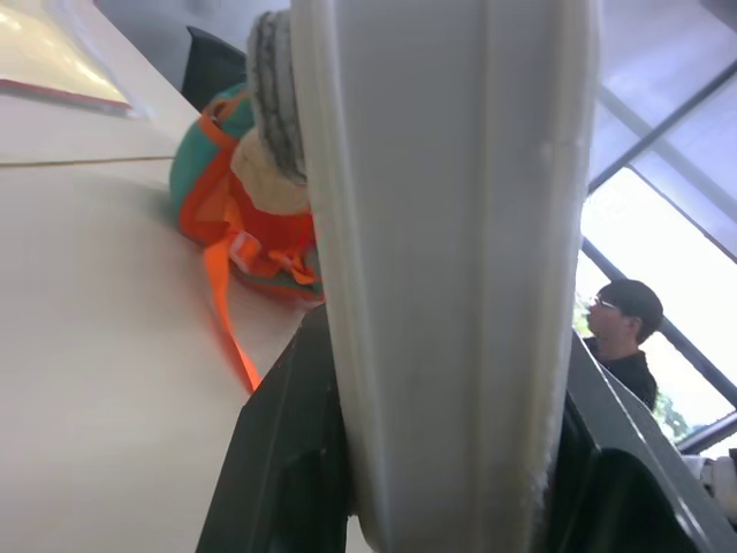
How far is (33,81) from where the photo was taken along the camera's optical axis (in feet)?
1.173

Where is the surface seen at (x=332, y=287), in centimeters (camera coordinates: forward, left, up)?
(5.8, 0.5, -0.1)

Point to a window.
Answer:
[656,197]

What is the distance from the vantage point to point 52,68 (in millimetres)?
386

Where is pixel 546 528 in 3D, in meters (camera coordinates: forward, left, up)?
(0.060, -0.024, -0.033)

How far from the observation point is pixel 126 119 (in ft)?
1.355

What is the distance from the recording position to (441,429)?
0.189ft

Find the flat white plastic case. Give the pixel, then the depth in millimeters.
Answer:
[448, 264], 56 millimeters

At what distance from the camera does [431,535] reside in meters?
0.061

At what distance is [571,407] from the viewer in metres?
0.061

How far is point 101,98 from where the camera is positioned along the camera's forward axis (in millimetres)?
409

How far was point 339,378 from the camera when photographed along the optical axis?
0.059 metres
